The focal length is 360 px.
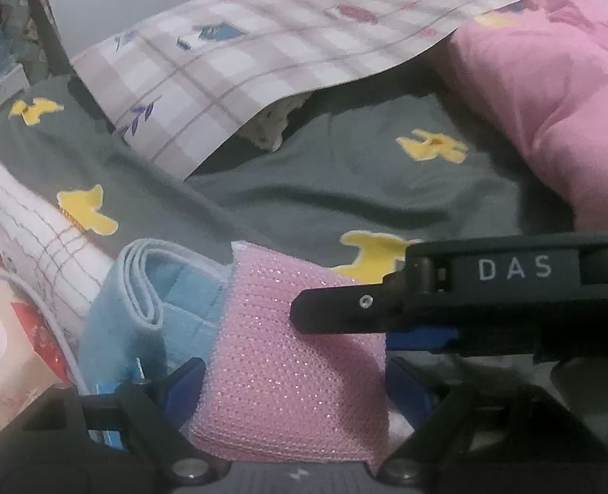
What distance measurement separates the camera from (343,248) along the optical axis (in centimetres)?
25.2

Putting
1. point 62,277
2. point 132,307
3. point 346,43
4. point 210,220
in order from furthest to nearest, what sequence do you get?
point 346,43 > point 210,220 > point 62,277 > point 132,307

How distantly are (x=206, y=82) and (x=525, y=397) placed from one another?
0.325m

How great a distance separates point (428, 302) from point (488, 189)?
0.863ft

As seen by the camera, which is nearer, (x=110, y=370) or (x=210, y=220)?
(x=110, y=370)

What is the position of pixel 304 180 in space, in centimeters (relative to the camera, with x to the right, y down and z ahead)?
(0.0, -5.2, 28.2)

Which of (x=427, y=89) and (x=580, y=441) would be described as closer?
(x=580, y=441)

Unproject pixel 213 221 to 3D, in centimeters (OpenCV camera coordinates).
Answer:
(-6.2, -1.8, 24.3)

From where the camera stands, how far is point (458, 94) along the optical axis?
39.5 cm

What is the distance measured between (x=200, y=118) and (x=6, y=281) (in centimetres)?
21.6

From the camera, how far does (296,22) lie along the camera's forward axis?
374mm

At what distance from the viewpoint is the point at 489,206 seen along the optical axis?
29.4 cm

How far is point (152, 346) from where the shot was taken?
0.147 metres

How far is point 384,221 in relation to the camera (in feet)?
0.891

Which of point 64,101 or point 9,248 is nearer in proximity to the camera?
point 9,248

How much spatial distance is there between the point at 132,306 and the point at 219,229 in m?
0.104

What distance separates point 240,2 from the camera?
399mm

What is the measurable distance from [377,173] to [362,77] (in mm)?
113

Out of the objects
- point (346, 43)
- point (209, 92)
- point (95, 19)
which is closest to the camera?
point (209, 92)

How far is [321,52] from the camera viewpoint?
34.0 cm

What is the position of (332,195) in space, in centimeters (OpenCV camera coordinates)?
(2.2, -4.0, 27.6)

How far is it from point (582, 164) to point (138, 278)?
32.1 cm

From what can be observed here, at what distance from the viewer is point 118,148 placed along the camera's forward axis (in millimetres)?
275
